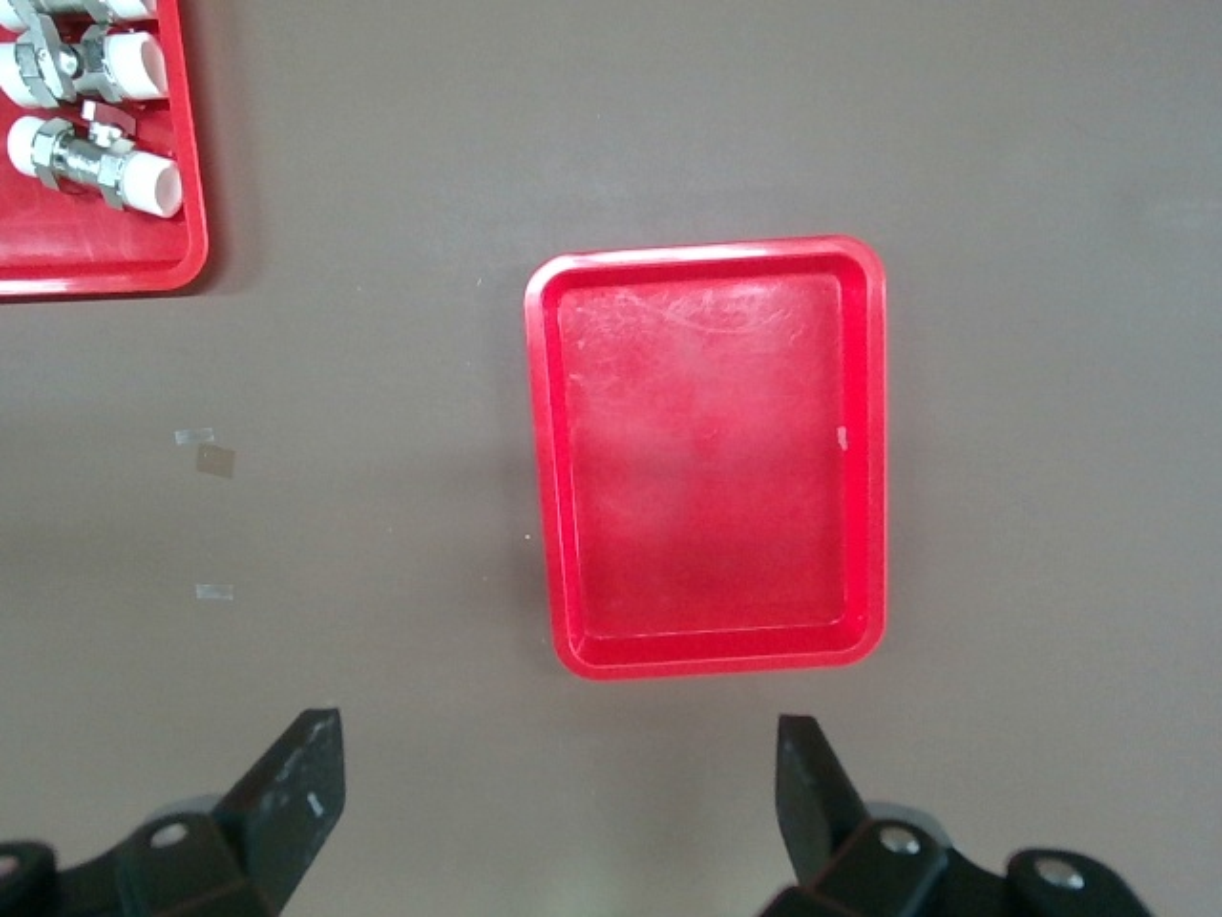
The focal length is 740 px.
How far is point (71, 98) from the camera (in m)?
0.506
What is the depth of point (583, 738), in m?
0.635
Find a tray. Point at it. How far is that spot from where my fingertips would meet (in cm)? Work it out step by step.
Where the fingertips would meet: pixel (566, 730), depth ≈ 16.4 cm
Tray: pixel (711, 381), depth ≈ 57.7 cm
Forward = object depth - fingertip depth = 57.7 - 16.4 = 41.3 cm
Right of the fingertips ≈ 8.5 cm
Down from the fingertips ≈ -12.2 cm
Distance = sqrt(forward^2 + right^2 + down^2) = sqrt(41.3^2 + 8.5^2 + (-12.2)^2) = 43.9 cm
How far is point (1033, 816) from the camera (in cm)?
64.4
